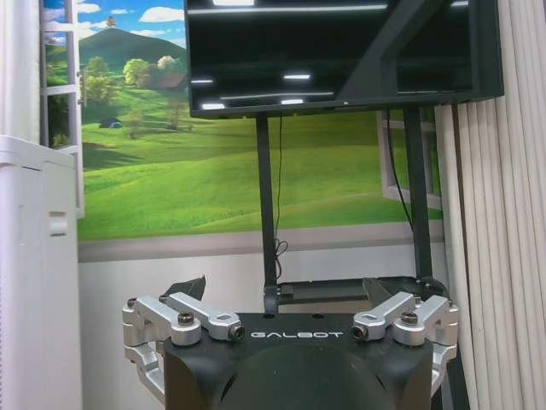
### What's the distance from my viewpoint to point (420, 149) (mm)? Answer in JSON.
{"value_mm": 1105}

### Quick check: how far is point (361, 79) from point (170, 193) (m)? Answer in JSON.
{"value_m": 0.787}

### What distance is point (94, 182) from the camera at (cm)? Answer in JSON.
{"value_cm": 130.3}

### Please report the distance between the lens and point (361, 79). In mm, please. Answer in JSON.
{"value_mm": 1005}

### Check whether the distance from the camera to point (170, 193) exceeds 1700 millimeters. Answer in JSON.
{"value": false}

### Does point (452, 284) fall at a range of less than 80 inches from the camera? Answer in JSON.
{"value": true}

